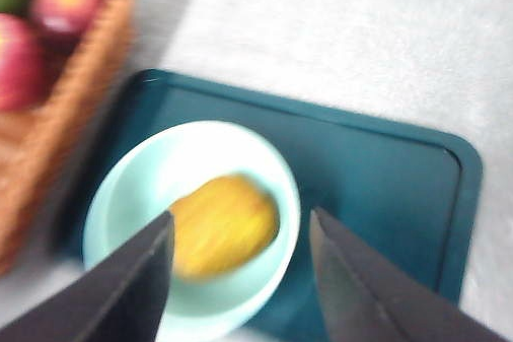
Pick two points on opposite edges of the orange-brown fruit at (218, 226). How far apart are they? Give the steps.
Actual size ≈ 5.2 cm
Edge pixels: (196, 189), (241, 265)
Size in pixels = √((241 - 196)² + (265 - 189)²) = 88 px
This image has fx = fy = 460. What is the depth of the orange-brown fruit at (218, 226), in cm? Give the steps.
Depth = focal length · actual size / size in pixels = 460 · 5.2 / 88 = 27.2 cm
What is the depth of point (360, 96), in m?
0.329
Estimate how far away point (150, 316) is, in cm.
10.1
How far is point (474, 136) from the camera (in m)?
0.299
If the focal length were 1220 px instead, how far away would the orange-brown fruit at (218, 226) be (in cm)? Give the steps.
Depth = focal length · actual size / size in pixels = 1220 · 5.2 / 88 = 72.1 cm
